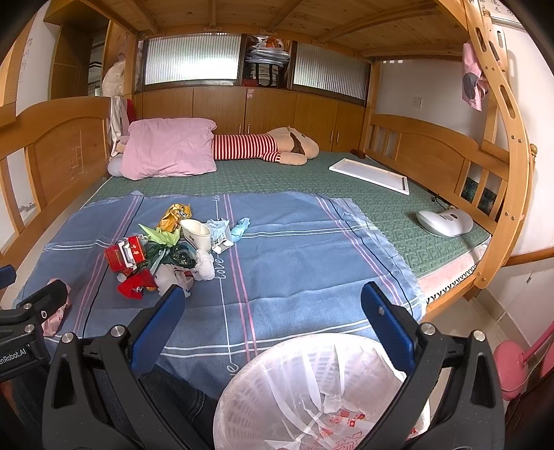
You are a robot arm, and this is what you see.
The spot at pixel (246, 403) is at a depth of 21.8 cm.
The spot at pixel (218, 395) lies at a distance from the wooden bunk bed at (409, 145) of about 165.9 cm.
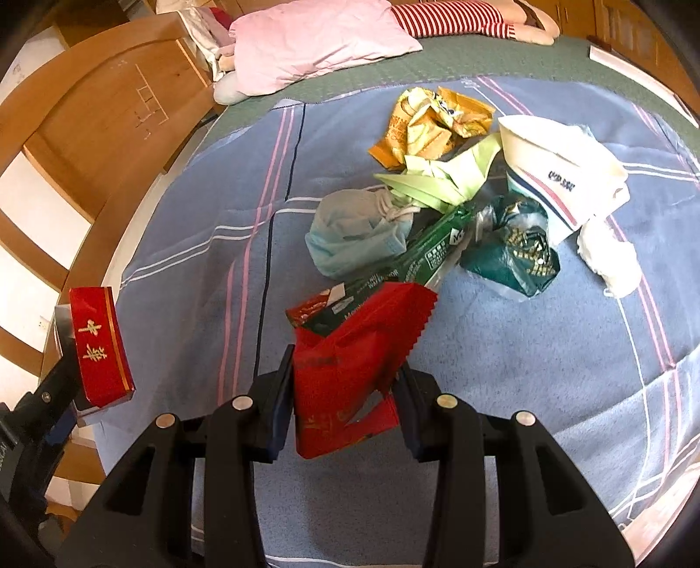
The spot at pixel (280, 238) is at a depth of 24.3 cm.
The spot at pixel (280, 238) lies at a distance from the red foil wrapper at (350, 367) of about 17.9 cm.
